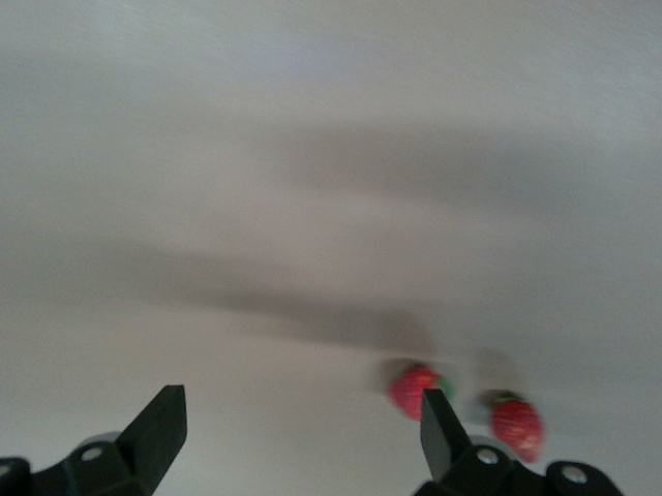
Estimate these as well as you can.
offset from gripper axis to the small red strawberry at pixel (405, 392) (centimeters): right by 6, then down by 4
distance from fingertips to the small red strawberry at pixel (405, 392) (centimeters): 10
